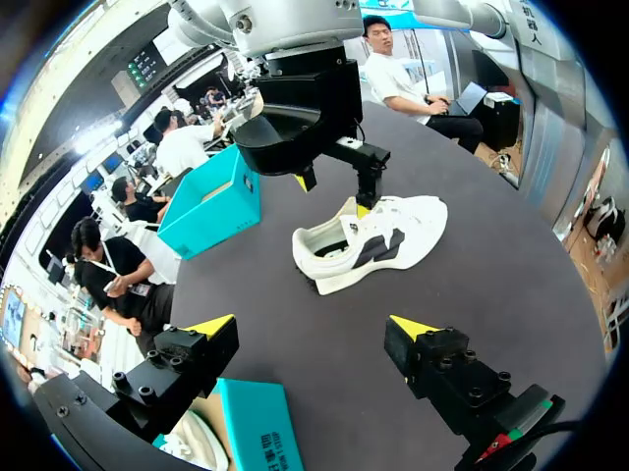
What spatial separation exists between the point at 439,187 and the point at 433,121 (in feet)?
3.076

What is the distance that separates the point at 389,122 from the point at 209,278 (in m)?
0.824

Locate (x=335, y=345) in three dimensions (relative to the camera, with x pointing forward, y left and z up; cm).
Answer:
(30.0, -3.7, -16.8)

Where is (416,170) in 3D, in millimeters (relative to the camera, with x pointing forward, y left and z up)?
(469, -269, 182)

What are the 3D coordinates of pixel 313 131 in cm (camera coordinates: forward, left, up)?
(13.0, 0.0, 7.5)

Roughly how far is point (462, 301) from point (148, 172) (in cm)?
613.4

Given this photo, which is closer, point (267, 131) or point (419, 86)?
point (267, 131)

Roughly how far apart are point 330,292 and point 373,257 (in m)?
0.103

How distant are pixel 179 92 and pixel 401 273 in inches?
274.80

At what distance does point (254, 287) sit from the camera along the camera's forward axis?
0.429 meters

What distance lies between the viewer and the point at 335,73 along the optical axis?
11.1cm

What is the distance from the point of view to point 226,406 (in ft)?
0.515

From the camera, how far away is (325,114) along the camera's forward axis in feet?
0.422

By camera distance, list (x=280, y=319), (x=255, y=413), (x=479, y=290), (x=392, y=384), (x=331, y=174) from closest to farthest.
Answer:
(x=255, y=413) → (x=392, y=384) → (x=479, y=290) → (x=280, y=319) → (x=331, y=174)

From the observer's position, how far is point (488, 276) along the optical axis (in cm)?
25.8

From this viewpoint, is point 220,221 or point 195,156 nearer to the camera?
point 220,221

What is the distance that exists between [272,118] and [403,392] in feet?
1.184

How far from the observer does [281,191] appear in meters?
0.613

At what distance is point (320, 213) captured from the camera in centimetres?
49.4

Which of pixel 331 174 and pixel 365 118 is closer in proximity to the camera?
pixel 331 174

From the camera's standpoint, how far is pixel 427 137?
1.775 feet

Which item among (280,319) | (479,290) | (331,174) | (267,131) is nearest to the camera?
(267,131)

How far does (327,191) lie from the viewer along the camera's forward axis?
0.534m
